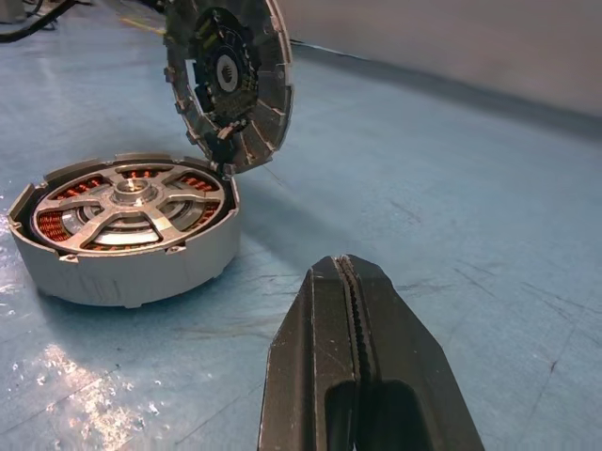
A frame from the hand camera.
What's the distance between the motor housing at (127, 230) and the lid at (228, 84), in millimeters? about 88 mm
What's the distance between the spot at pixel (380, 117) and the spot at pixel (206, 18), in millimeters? about 256 mm
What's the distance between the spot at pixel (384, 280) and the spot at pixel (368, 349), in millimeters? about 20 mm
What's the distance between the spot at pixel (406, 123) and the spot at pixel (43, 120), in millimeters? about 341 mm
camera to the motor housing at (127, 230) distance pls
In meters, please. about 0.154 m
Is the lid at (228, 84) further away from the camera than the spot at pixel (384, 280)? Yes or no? yes
